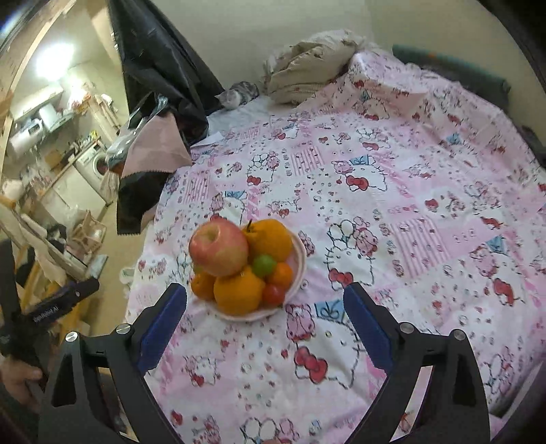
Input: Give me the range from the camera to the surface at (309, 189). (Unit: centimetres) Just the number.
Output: 46.5
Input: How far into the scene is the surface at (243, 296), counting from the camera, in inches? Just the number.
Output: 11.2
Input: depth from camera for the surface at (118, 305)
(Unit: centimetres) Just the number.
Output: 106.3
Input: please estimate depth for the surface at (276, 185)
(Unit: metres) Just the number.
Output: 0.511
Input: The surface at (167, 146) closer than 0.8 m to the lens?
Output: Yes
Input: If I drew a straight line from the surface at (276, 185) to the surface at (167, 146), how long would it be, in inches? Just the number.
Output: 17.3
